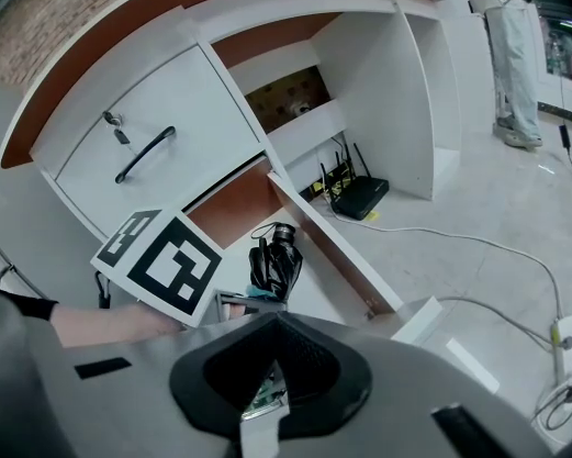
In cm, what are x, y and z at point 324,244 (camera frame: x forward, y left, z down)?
(24.2, -5.7, 2.3)

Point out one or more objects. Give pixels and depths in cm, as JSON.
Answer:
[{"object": "umbrella", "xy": [275, 265], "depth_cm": 22.1}]

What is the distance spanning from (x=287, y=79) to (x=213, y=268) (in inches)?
34.17

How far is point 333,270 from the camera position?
0.876 feet

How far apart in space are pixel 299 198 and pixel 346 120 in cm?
65.6

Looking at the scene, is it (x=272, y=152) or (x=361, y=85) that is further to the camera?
(x=361, y=85)

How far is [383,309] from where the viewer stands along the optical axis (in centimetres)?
16.3

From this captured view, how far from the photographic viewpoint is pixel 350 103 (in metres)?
0.57

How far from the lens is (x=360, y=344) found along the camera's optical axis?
0.06m

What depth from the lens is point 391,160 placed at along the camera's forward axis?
59.3 centimetres

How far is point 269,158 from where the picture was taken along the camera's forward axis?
25.3cm

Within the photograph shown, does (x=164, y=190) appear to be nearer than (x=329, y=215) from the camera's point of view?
Yes

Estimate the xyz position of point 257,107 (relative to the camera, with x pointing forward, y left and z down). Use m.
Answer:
(0.637, 0.122, -0.544)

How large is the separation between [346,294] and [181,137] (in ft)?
1.10

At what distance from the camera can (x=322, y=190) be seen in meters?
0.90

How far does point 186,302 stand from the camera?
3.85 inches

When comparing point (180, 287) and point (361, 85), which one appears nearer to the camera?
point (180, 287)
